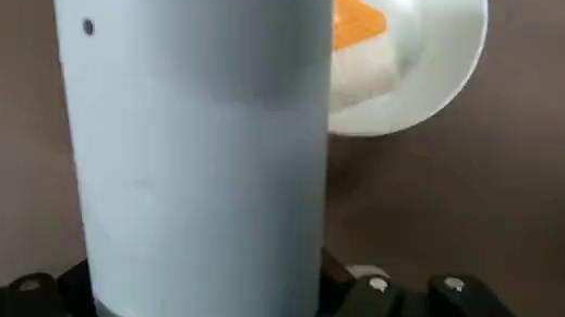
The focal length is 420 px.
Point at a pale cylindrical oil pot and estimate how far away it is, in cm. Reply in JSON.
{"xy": [200, 145], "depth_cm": 7.2}
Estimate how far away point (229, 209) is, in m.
0.08
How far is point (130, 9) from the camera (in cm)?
6.7
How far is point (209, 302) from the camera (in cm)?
8.1
